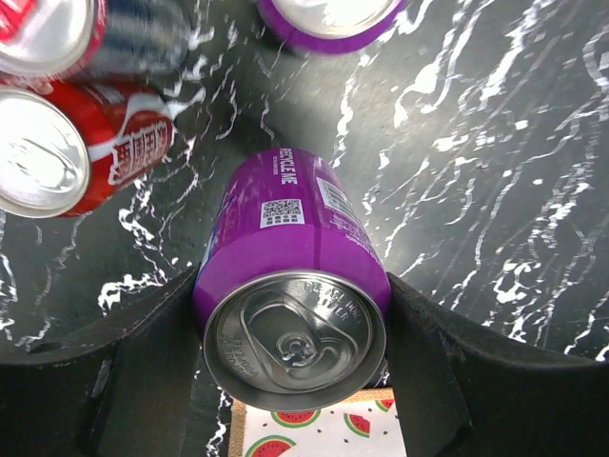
point (179, 73) depth from viewpoint: 24.8cm
point (19, 107) depth (from camera): 14.5cm
line length point (325, 119) to point (166, 241): 15.4cm
point (69, 284) depth (from camera): 30.6cm
